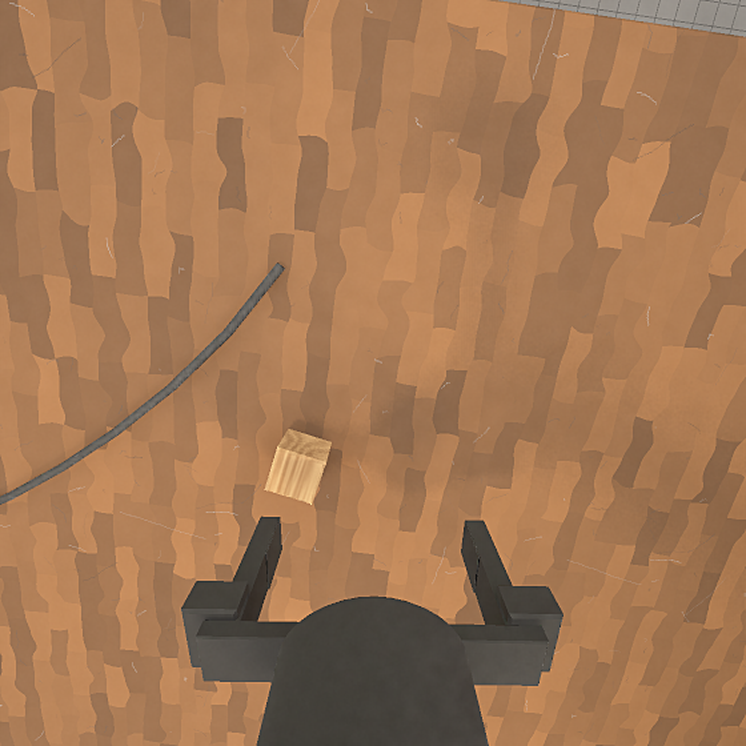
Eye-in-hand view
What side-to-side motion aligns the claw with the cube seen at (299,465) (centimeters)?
3.8 cm left.
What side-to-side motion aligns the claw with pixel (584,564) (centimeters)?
13.9 cm right.
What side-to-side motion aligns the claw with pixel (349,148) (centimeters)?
1.1 cm left.
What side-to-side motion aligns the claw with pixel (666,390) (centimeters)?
16.9 cm right.
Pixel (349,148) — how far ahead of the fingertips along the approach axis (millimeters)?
60 mm.
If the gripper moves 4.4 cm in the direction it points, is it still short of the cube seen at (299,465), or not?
No.
